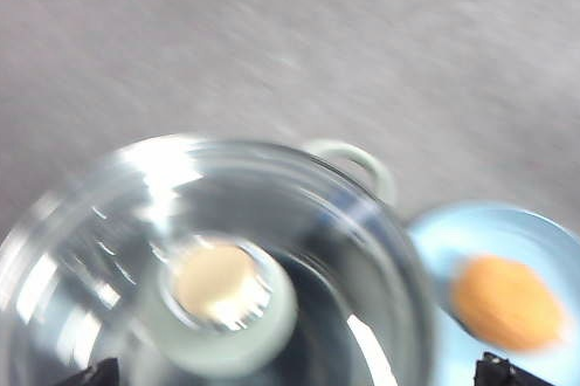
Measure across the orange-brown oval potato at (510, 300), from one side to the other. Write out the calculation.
Actual span ≈ 6.6 cm
Edges: (490, 341), (527, 267)
Span in pixels = √((527 - 490)² + (341 - 267)²) = 83 px
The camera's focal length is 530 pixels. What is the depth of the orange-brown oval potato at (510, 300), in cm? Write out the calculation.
Distance from the camera = focal length · actual span / span in pixels = 530 · 6.6 / 83 = 42.1 cm
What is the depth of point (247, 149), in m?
0.330
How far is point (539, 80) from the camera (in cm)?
56.5
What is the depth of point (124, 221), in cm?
31.2
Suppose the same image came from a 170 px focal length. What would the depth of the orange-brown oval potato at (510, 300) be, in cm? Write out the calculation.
Distance from the camera = focal length · actual span / span in pixels = 170 · 6.6 / 83 = 13.5 cm
